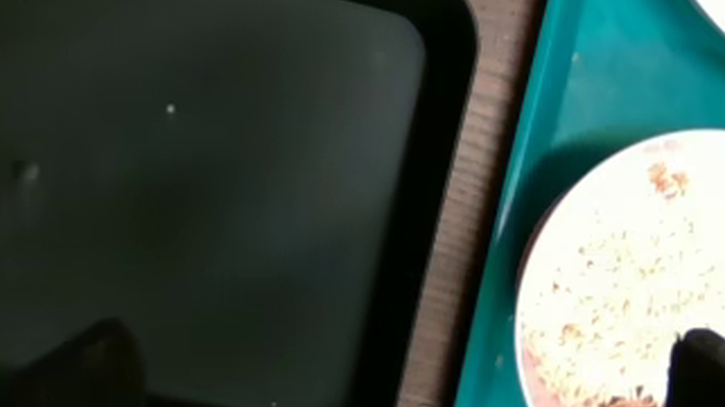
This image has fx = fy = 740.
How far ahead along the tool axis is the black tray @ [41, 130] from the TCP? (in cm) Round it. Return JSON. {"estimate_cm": 15}
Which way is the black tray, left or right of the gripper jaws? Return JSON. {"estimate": "left"}
